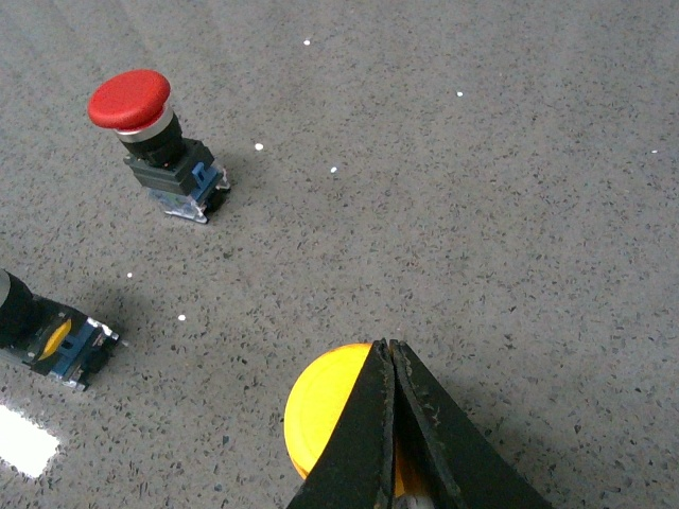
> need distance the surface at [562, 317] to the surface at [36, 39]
20.1 in
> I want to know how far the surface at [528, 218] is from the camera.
8.5 in
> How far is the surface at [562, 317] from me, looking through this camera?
7.3 in
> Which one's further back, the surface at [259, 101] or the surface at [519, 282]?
the surface at [259, 101]
